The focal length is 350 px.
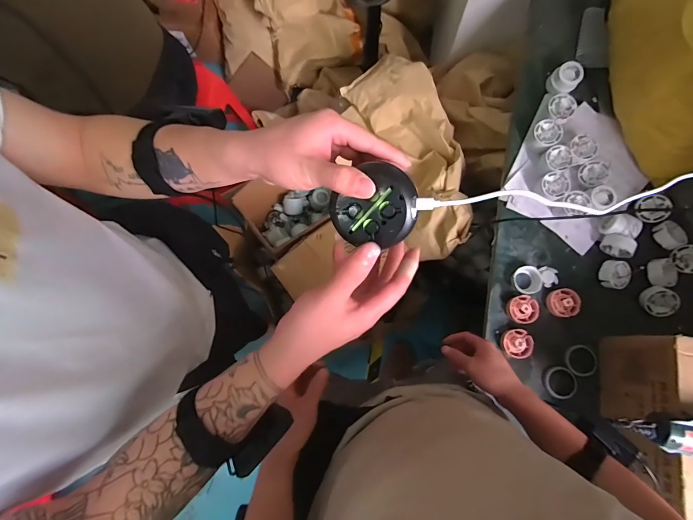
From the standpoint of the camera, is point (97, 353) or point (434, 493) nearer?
point (434, 493)

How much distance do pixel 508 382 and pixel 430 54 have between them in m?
1.435

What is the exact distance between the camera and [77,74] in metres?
0.702

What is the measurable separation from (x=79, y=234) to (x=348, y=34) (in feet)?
3.967

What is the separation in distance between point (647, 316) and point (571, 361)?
0.548ft

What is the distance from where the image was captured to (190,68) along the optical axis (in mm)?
937

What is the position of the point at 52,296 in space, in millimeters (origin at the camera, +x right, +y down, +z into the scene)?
(-240, 30, 286)

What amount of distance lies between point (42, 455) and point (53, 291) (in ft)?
0.428

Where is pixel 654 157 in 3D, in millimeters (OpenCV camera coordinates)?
(598, -199, 680)

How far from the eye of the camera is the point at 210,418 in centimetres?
30.1

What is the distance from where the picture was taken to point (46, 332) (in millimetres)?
279

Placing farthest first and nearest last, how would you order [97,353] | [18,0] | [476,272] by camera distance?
[476,272], [18,0], [97,353]

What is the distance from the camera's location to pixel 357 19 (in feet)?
4.063

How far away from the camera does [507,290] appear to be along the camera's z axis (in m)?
0.705

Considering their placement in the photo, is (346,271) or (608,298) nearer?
(346,271)

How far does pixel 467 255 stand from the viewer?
1175 millimetres

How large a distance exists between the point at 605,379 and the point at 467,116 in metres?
0.676

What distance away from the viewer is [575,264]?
2.320 feet

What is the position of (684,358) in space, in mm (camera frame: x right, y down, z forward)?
(476, 138, 492)

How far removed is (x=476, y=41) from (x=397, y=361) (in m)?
1.032

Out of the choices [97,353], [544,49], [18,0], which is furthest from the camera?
[544,49]

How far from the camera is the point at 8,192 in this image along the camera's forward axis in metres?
0.274

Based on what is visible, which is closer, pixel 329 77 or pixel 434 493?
pixel 434 493
